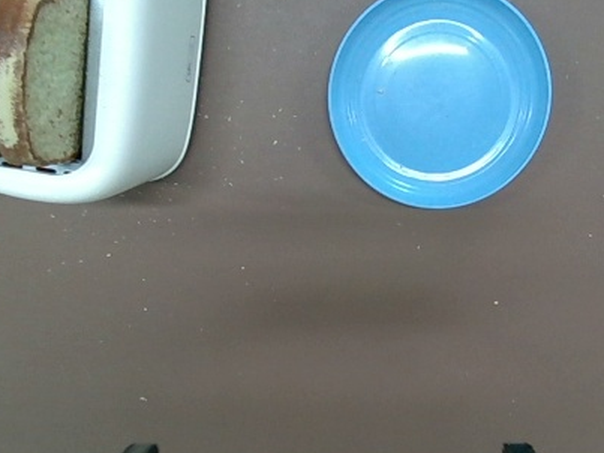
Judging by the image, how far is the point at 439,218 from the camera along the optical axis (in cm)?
55.6

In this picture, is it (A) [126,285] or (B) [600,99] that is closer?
(B) [600,99]

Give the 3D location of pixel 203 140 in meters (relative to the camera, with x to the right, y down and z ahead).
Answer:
(-0.091, -0.080, 0.557)

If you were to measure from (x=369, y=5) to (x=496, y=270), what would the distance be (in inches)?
11.03

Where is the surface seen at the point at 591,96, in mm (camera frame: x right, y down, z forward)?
(270, -122, 517)

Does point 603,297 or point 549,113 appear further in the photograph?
point 603,297

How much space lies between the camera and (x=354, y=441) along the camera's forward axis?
622 millimetres

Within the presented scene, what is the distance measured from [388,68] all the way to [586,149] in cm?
20.5

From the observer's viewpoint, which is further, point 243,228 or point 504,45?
point 243,228

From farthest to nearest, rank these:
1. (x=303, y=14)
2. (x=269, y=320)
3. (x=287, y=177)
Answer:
(x=269, y=320), (x=287, y=177), (x=303, y=14)

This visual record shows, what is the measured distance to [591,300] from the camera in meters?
0.562

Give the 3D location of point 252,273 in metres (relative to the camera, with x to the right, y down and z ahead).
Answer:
(-0.048, 0.047, 0.585)

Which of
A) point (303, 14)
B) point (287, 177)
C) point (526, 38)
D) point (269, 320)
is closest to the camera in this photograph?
point (526, 38)

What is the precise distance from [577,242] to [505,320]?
0.107 meters

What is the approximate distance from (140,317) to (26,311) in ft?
0.373

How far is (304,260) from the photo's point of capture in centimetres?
57.7

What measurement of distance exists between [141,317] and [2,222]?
159 mm

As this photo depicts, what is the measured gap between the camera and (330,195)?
1.836ft

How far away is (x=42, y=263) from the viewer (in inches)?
23.60

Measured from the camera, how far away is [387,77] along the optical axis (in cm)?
52.1

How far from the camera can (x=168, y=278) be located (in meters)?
0.593

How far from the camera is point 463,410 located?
60.2cm

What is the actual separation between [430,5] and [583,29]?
5.70 inches
